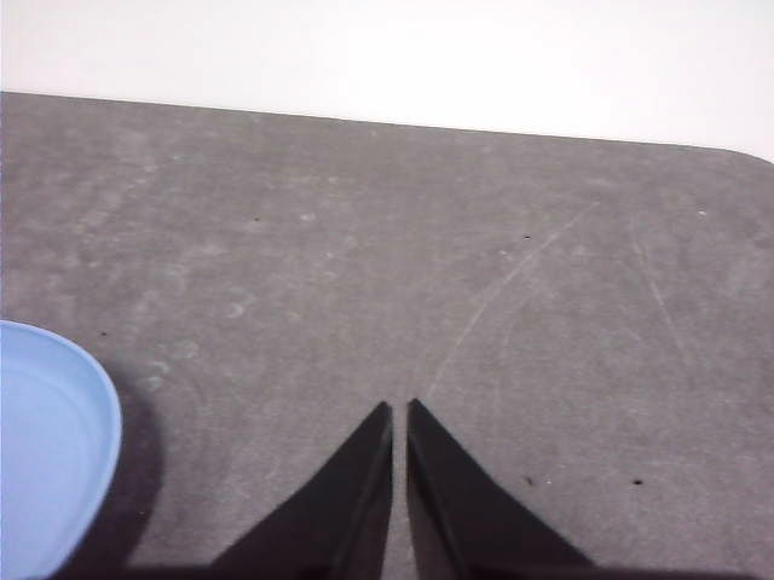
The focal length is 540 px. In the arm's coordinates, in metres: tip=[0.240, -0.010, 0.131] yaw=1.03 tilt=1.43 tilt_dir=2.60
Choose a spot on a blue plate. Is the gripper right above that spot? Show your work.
Blue plate: at (61, 401)
Going straight down, the gripper lands: below the picture
Error right in the picture ≈ -0.157 m
Error up in the picture ≈ 0.106 m
Picture right, in the arm's axes = (cos(yaw), sin(yaw)) = (cos(1.03), sin(1.03)) = (0.515, 0.857)
Picture up, in the arm's axes = (-sin(yaw), cos(yaw)) = (-0.857, 0.515)
Move = error right · picture right + error up · picture up = -0.157 · (0.515, 0.857) + 0.106 · (-0.857, 0.515) = (-0.172, -0.080) m
Goal = tip + move = (0.240, -0.010) + (-0.172, -0.080) = (0.068, -0.090) m
Length of the move = √((-0.172)² + (-0.080)²) = 0.190 m
Lined up (within 0.02 m)? 0.190 ≥ 0.02, so no
